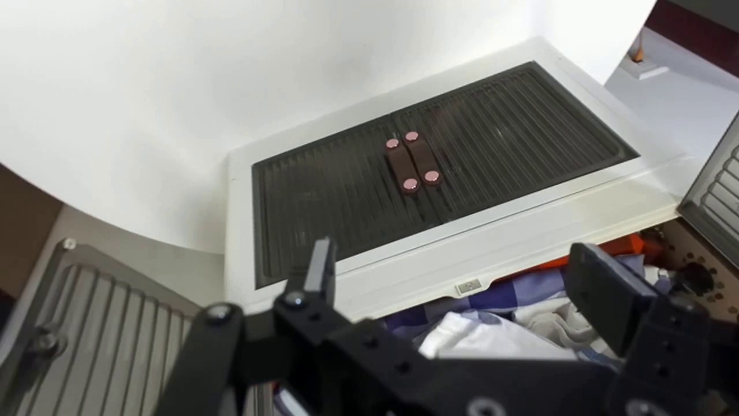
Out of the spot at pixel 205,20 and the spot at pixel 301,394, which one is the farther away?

The spot at pixel 205,20.

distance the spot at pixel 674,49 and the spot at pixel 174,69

Roughly 1.063 metres.

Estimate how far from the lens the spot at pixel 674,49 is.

Roughly 0.975 metres.

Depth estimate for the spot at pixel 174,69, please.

Roughly 0.488 metres.

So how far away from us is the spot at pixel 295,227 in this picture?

Roughly 0.469 metres.

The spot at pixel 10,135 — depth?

Roughly 0.503 metres.

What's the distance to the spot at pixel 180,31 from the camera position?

Roughly 0.462 metres.

